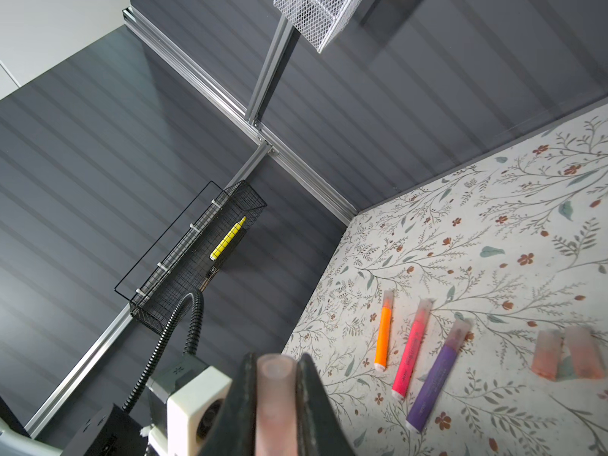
Measure how far pixel (247, 279) and pixel (125, 333) are from each other.
A) 12.6 inches B) 31.3 inches C) 8.0 inches D) 19.8 inches
=> A
Measure how far pixel (412, 44) and pixel (298, 200) are from each other.
A) 19.6 inches B) 32.2 inches C) 12.0 inches D) 52.9 inches
=> A
Measure how far pixel (130, 436) and pixel (106, 418) are from each other. Measure in inches.
=> 0.9 inches
What's the distance from my viewpoint to pixel (247, 279)?
A) 10.0 inches B) 17.0 inches C) 28.8 inches
=> C
What's the z-distance of pixel (125, 333) from the camera?
A) 22.7 inches B) 10.4 inches
=> A
What's the distance from my viewpoint to pixel (130, 436)?
A) 27.0 inches B) 13.8 inches C) 7.0 inches D) 3.6 inches
=> C
